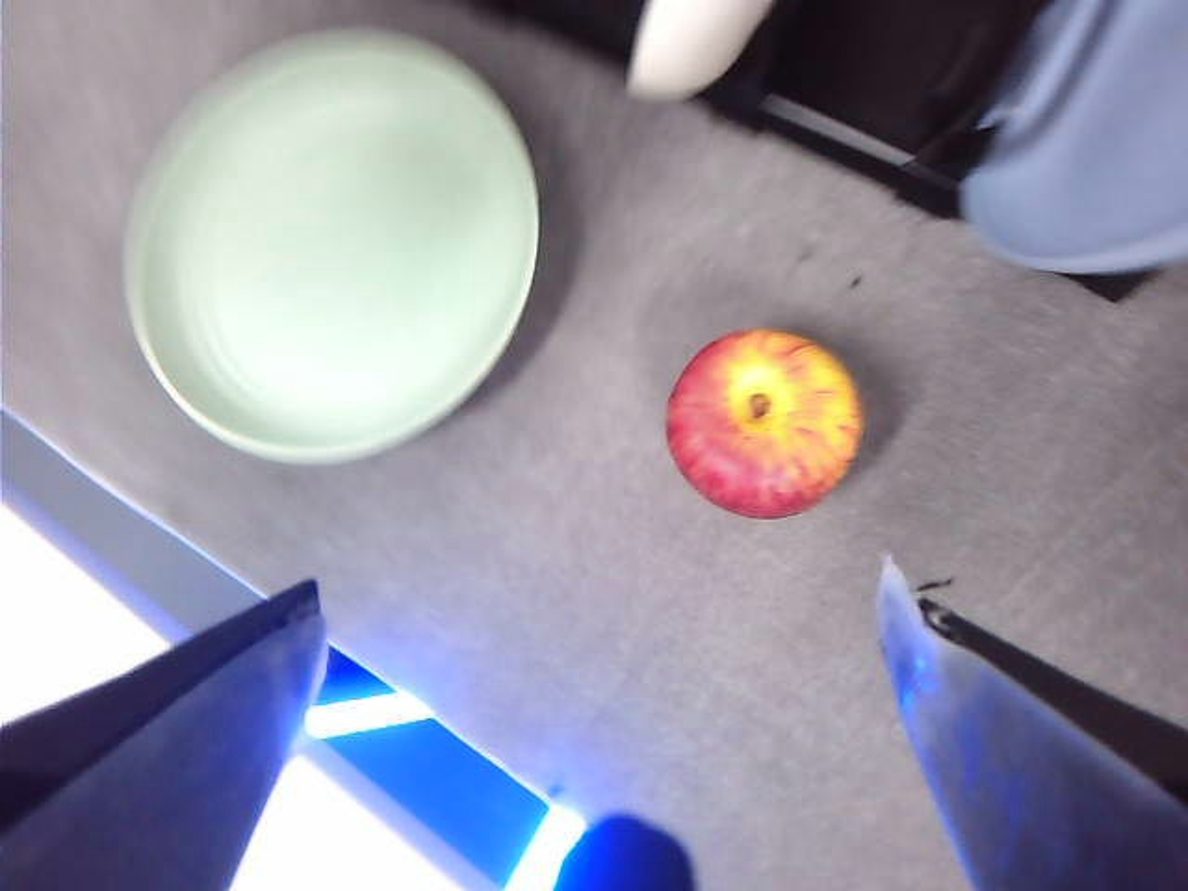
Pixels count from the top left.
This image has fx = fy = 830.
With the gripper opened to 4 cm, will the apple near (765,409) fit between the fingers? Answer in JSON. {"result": false}
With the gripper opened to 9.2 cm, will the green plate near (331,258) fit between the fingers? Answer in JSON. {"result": false}
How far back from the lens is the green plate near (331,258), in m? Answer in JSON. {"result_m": 0.39}
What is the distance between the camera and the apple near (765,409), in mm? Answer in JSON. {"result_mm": 301}
